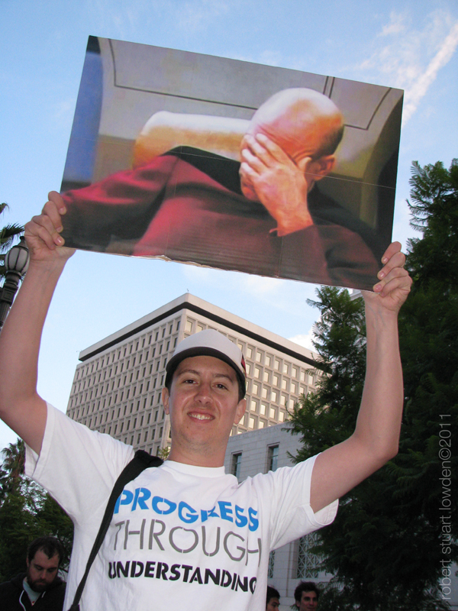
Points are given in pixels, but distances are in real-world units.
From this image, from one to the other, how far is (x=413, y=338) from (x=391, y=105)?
6030 millimetres

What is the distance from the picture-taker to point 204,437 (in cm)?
219

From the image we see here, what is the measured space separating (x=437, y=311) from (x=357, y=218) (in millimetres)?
6833

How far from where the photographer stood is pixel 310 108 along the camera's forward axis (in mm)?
2820

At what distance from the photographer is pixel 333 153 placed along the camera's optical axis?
280cm

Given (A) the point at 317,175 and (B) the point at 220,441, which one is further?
(A) the point at 317,175

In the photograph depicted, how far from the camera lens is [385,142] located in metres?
2.80

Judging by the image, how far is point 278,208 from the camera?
271 centimetres

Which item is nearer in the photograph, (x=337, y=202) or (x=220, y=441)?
(x=220, y=441)

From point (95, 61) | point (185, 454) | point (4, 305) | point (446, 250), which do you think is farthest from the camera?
point (446, 250)

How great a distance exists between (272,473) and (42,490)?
29.8 m

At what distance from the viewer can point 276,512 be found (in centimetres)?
216

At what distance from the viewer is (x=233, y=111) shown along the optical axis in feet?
9.19

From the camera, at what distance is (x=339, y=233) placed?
2682 millimetres

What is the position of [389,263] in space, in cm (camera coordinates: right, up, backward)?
(72, 19, -245)

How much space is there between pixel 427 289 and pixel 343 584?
19.2 feet

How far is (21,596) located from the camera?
449 centimetres

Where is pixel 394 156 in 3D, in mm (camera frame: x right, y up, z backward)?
(843, 762, -2781)

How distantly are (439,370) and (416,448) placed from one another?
4.07 feet

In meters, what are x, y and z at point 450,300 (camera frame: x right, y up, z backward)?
(3.49, 0.08, -8.58)

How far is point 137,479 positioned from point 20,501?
92.1 feet

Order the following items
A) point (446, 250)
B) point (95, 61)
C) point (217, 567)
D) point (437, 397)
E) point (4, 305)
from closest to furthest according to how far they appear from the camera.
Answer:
point (217, 567) → point (95, 61) → point (4, 305) → point (437, 397) → point (446, 250)

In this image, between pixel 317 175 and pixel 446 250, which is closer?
pixel 317 175
